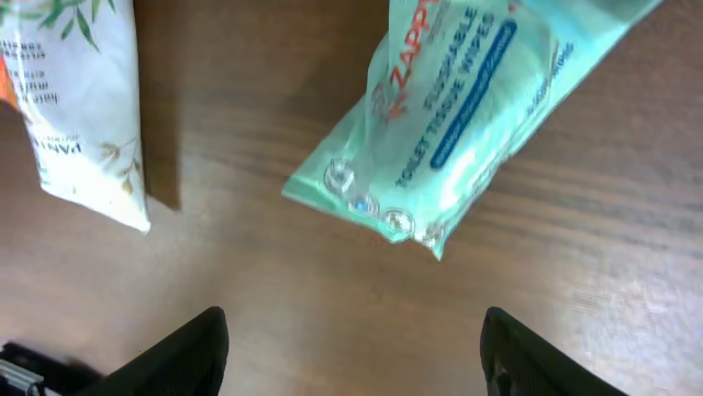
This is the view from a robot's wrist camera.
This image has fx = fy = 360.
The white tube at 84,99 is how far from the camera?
The white tube at 84,99 sits about 6.9 in away.
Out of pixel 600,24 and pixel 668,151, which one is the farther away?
Pixel 668,151 is the farther one.
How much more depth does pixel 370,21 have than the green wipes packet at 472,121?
Something like 1.3 in.
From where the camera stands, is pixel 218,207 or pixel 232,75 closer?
It's pixel 232,75.
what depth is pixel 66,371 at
17.3 in from the camera.
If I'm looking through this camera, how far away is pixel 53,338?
Estimated at 16.0 in.
